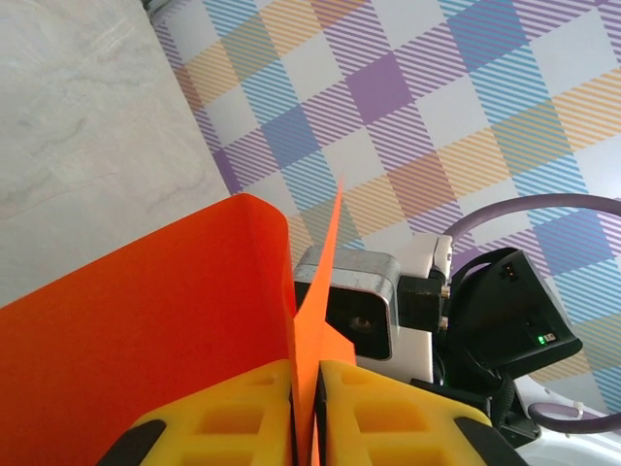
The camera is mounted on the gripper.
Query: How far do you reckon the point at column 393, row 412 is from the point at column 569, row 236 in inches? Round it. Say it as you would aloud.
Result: Twenty-seven inches.
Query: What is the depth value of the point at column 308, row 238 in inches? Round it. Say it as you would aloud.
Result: Twenty-nine inches.
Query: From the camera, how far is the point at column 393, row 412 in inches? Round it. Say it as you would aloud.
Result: Three inches.
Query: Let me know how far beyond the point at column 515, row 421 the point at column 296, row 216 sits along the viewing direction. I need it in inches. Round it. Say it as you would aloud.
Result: Nineteen inches.
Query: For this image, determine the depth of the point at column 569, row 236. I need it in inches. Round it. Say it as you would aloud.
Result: Twenty-four inches.
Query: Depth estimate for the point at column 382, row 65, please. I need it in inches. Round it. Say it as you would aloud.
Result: Twenty-five inches.
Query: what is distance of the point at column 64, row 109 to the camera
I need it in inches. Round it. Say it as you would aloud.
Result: Seventeen inches.
